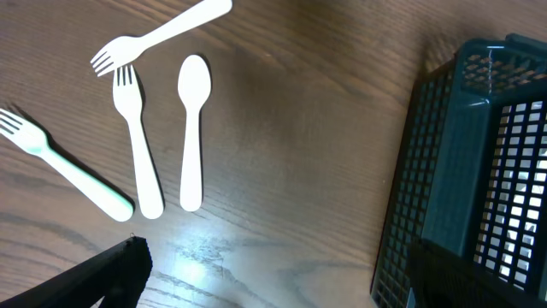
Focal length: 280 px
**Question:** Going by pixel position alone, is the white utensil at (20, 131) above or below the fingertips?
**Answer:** Above

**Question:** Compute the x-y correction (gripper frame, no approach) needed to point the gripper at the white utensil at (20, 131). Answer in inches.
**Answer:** Left 10.1 inches, down 1.1 inches

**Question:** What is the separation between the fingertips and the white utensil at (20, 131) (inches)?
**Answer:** 12.5 inches

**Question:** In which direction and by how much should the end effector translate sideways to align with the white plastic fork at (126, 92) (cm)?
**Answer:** Left 15.4 centimeters

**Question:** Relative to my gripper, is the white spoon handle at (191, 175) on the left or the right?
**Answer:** Left

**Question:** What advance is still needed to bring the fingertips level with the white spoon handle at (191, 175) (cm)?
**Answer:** 18.6 centimeters

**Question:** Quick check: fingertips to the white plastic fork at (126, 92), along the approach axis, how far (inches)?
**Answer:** 8.4 inches

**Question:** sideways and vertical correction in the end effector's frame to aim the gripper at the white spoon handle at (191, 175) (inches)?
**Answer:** Left 3.5 inches, down 3.1 inches

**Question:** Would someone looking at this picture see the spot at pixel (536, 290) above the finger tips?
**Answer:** No

